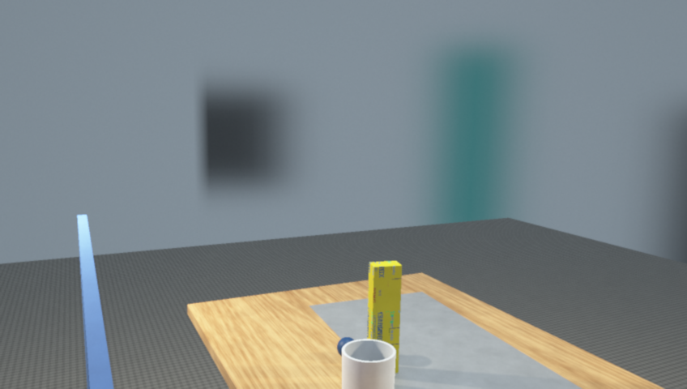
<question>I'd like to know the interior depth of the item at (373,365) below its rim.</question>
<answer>Approx. 0.083 m</answer>
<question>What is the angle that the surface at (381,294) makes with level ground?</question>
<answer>Approx. 90 degrees</answer>
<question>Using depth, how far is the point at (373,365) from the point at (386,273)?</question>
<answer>Approx. 0.179 m</answer>
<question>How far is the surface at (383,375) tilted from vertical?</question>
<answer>Approx. 1 degree</answer>
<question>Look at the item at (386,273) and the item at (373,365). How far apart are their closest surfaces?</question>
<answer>Approx. 0.022 m</answer>
